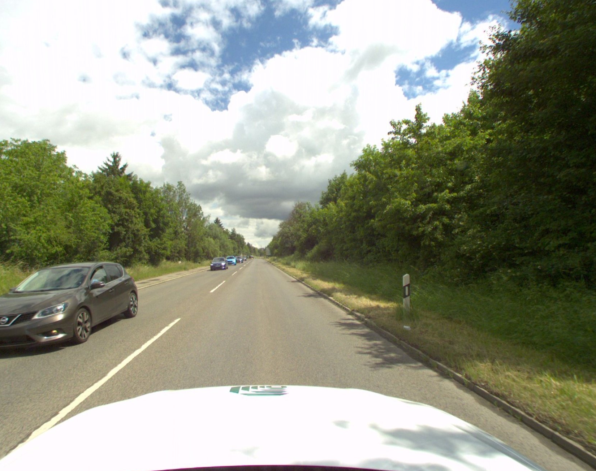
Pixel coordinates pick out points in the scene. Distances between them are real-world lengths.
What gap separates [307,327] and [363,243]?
51.4 ft

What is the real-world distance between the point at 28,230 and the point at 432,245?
20454 mm

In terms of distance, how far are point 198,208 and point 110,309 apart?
52441mm

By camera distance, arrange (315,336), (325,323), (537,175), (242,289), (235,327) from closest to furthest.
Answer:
(315,336)
(235,327)
(325,323)
(537,175)
(242,289)

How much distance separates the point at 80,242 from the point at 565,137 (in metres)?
24.5

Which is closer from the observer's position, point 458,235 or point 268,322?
point 268,322

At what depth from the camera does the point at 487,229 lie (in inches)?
458

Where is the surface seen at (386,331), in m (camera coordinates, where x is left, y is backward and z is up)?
(-1.60, -6.74, -1.77)

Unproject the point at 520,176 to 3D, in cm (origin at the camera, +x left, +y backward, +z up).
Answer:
(-530, -939, 139)

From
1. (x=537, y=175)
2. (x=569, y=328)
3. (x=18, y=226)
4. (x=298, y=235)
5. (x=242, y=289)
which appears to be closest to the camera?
(x=569, y=328)

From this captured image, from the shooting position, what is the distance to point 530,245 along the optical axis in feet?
32.4

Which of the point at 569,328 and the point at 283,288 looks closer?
the point at 569,328

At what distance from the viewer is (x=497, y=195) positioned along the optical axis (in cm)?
1129

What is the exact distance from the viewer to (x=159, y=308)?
402 inches

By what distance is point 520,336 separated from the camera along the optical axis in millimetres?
6136

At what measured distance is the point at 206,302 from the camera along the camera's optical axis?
11.0m

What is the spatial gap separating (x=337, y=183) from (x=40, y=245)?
131 ft

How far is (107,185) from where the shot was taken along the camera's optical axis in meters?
30.3

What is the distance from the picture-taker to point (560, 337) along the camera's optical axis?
5483mm

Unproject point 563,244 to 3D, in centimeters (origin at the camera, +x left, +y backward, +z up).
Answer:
(-621, -926, -25)

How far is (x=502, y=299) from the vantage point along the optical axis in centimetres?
739

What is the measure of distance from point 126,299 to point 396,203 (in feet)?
27.0

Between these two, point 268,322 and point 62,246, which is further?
point 62,246
